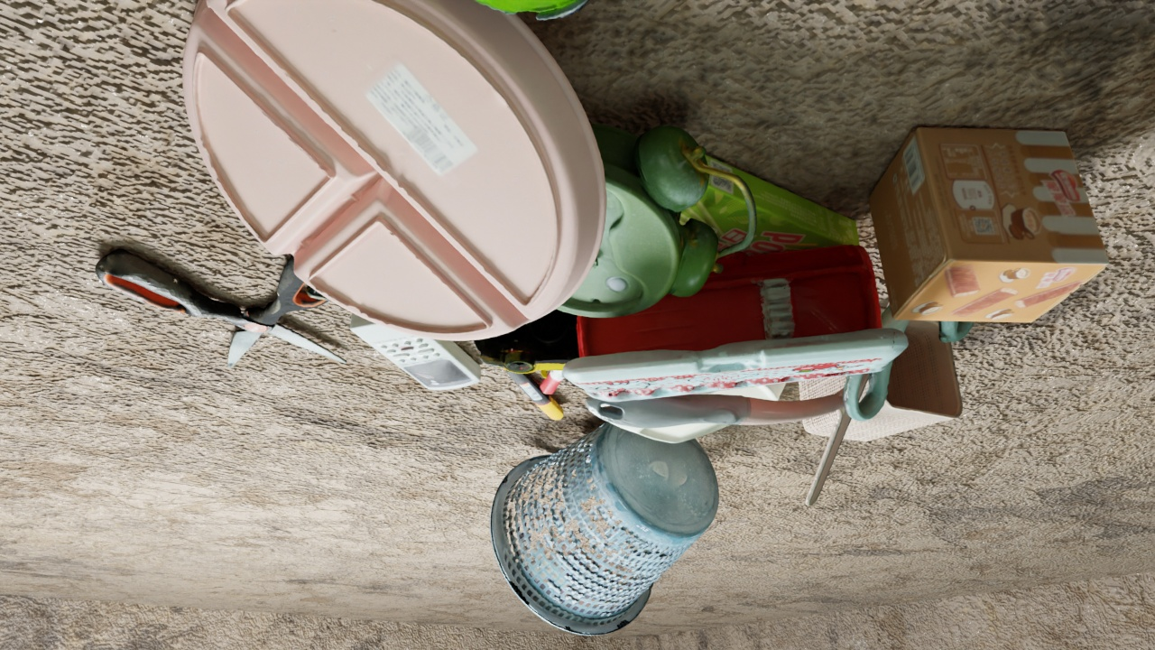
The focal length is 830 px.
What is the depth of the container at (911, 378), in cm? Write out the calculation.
Edges: (799, 399), (953, 358)
Actual size parallel to the image plane ≈ 14.2 cm
Size in pixels = √((953 − 799)² + (399 − 358)²) = 159 px
Distance from the camera = focal length × actual size ÷ size in pixels = 830 × 14.2 ÷ 159 = 74.1 cm
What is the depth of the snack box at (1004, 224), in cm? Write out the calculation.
Edges: (873, 227), (1098, 227)
Actual size parallel to the image plane ≈ 13.6 cm
Size in pixels = 1098 − 873 = 225 px
Distance from the camera = focal length × actual size ÷ size in pixels = 830 × 13.6 ÷ 225 = 50.2 cm
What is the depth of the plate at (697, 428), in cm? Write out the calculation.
Edges: (642, 436), (785, 385)
Actual size parallel to the image plane ≈ 13.4 cm
Size in pixels = √((785 − 642)² + (436 − 385)²) = 152 px
Distance from the camera = focal length × actual size ÷ size in pixels = 830 × 13.4 ÷ 152 = 73.2 cm
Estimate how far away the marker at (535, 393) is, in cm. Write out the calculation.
Edges: (509, 371), (561, 419)
Actual size parallel to the image plane ≈ 7.2 cm
Size in pixels = √((561 − 509)² + (419 − 371)²) = 71 px
Distance from the camera = focal length × actual size ÷ size in pixels = 830 × 7.2 ÷ 71 = 84.2 cm
